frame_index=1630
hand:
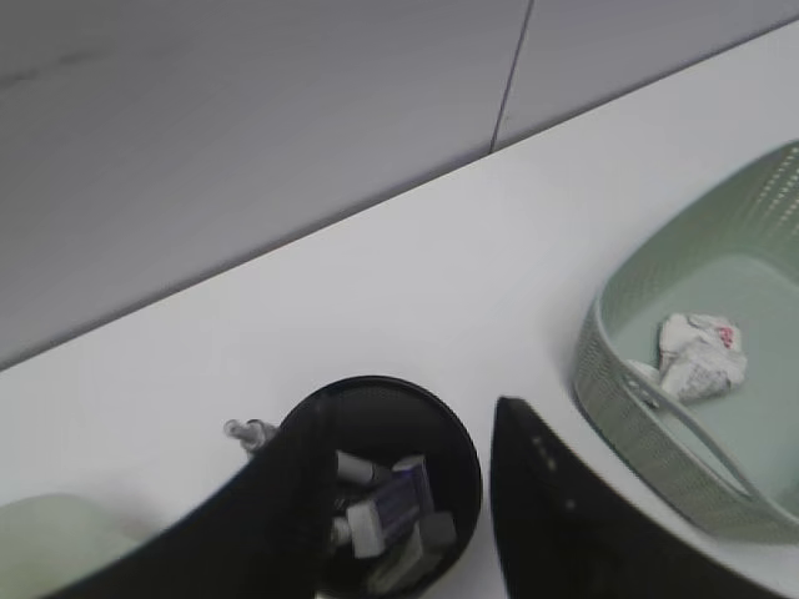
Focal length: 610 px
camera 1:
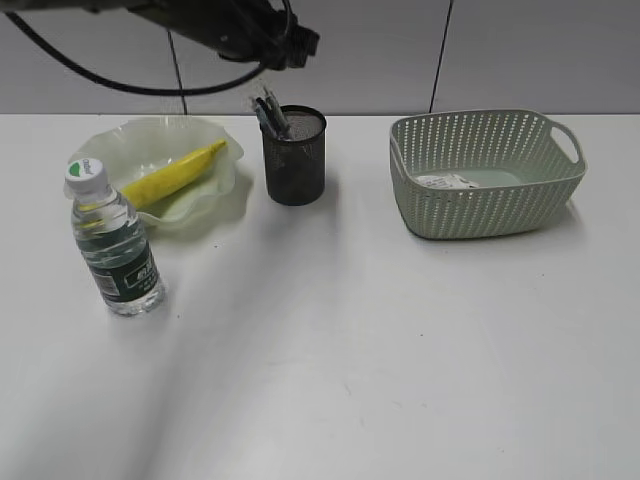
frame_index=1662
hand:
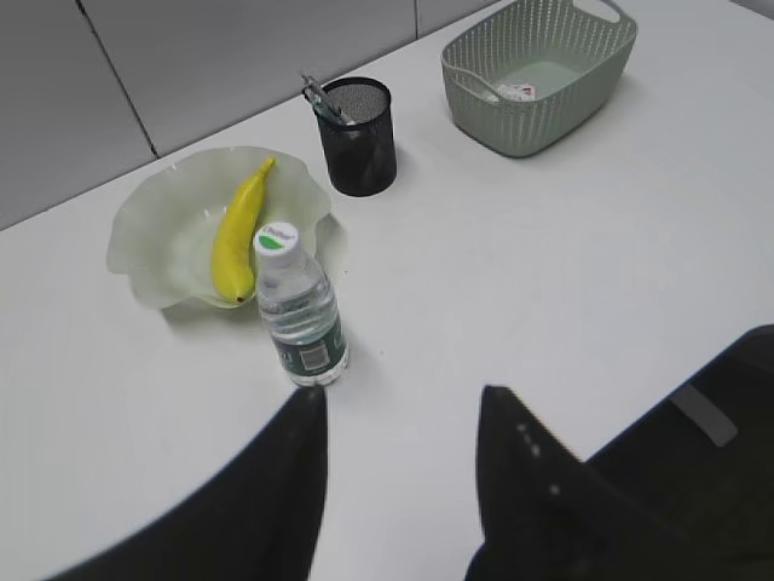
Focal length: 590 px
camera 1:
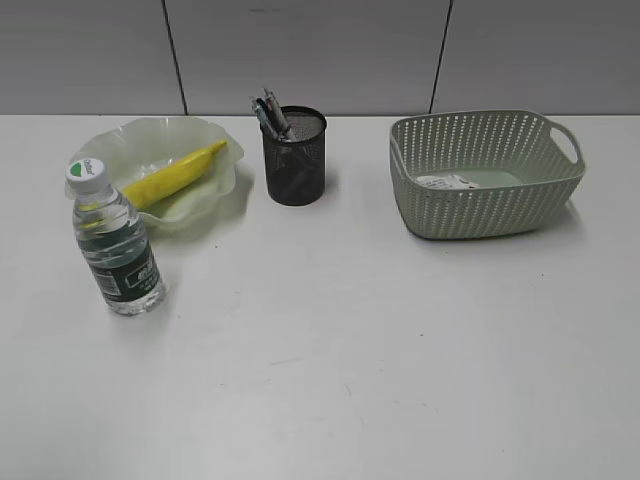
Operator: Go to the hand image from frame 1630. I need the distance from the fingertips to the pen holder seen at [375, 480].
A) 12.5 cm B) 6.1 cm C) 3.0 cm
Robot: A)
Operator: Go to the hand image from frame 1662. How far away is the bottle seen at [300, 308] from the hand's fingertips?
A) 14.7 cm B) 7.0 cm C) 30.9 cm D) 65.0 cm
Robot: C)
